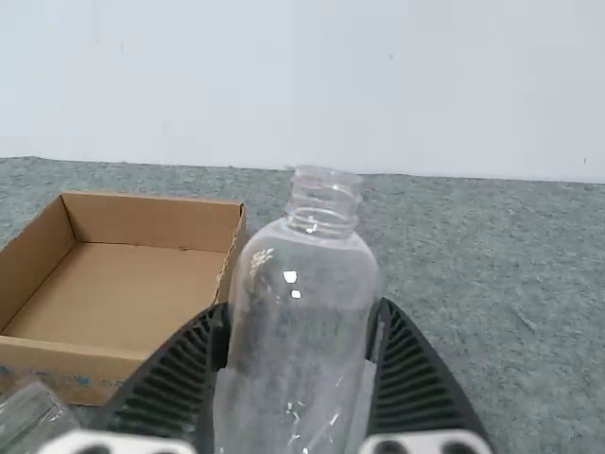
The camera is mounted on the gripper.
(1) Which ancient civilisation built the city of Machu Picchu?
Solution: The Inca
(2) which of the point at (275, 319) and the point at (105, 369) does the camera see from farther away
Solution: The point at (105, 369) is the more distant one.
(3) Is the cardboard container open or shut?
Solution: It is open at the top.
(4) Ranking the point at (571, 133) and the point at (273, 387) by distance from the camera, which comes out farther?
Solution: That would be the point at (571, 133).
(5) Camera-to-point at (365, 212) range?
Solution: The camera is 438mm from the point at (365, 212).
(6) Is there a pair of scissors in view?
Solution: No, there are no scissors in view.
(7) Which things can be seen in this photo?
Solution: A clear plastic bottle held by black gripper fingers, an empty cardboard box, part of another clear plastic object, a grey surface and a white wall.
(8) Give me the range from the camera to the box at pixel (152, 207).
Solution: 354mm, roughly.
